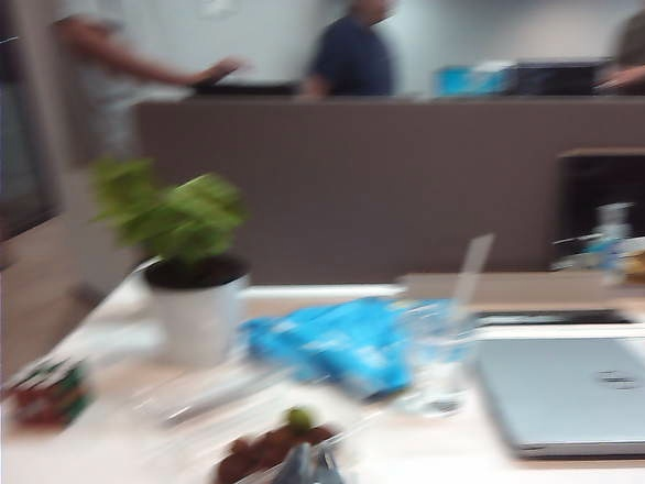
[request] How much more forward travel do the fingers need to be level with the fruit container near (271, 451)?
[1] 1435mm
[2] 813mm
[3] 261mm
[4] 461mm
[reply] 3
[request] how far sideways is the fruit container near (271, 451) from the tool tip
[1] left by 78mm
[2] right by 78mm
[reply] 1
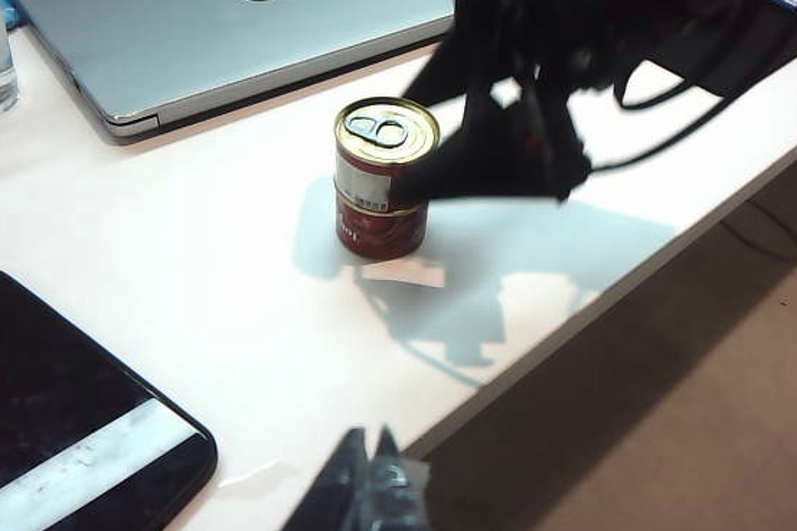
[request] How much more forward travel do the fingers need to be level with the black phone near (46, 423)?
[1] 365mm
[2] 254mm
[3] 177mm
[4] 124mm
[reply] 4
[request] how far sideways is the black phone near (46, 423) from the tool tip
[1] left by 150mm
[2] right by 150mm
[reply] 1
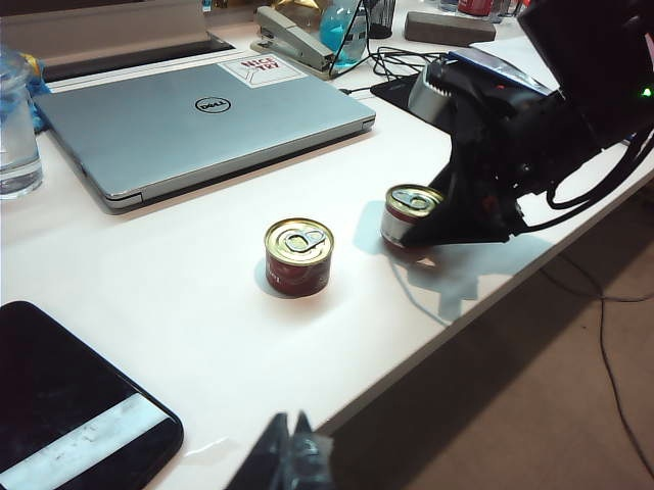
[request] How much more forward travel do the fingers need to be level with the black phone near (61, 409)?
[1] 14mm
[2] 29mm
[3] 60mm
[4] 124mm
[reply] 4
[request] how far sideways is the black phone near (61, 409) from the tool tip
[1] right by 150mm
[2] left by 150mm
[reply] 2
